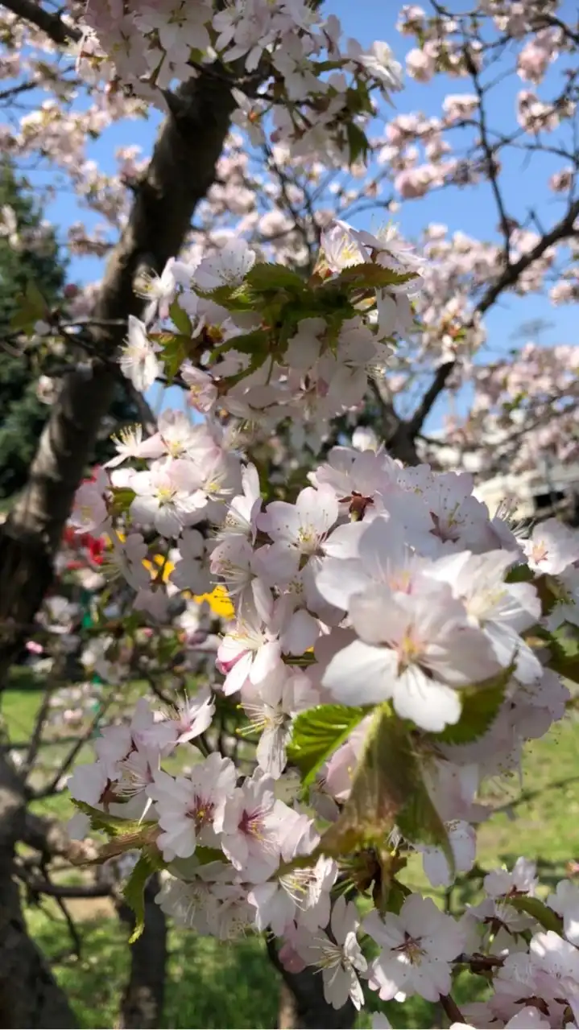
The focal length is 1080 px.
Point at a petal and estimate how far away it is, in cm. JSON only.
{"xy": [361, 673], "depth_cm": 26.1}
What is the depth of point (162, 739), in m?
0.362
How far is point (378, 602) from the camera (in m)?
0.260
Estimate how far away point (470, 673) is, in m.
0.258
